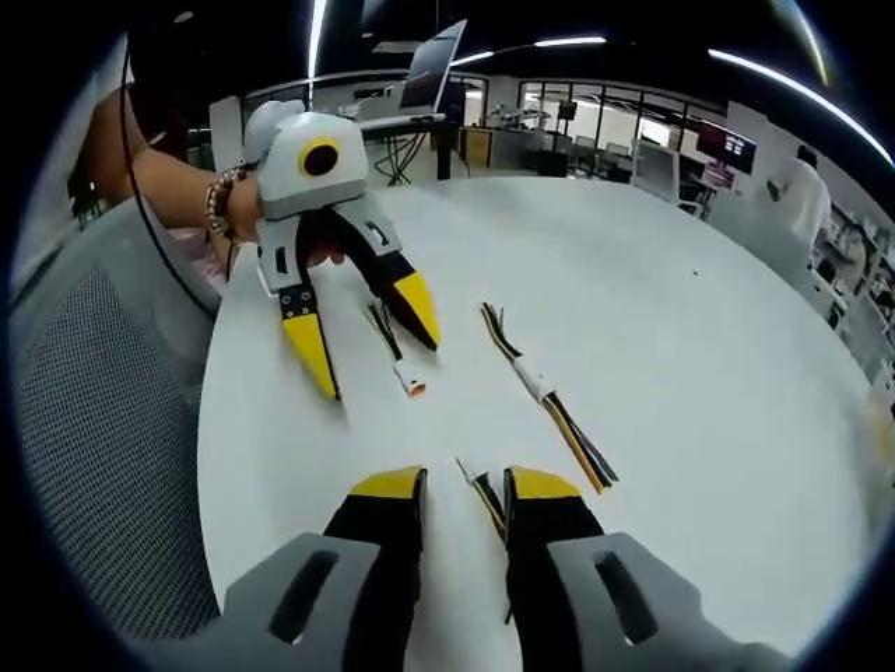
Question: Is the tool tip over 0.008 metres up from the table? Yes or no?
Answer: Yes

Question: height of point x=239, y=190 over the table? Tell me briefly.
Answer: Measured up from the table, point x=239, y=190 is at 0.116 metres.

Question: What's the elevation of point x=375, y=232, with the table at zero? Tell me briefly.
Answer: Relative to the table, the height of point x=375, y=232 is 0.068 metres.

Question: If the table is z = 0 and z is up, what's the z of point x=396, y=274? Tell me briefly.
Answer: Measured up from the table, point x=396, y=274 is at 0.050 metres.

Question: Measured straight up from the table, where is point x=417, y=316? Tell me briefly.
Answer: Relative to the table, the height of point x=417, y=316 is 0.032 metres.

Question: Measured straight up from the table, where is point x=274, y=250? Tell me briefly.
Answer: Relative to the table, the height of point x=274, y=250 is 0.077 metres.

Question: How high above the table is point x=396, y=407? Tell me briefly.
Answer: Point x=396, y=407 is 0.000 metres above the table.

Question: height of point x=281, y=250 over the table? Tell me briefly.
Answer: Measured up from the table, point x=281, y=250 is at 0.075 metres.

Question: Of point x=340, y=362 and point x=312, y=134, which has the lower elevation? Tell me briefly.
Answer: The one that's lower is point x=340, y=362.

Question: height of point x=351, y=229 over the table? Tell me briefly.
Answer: Point x=351, y=229 is 0.072 metres above the table.

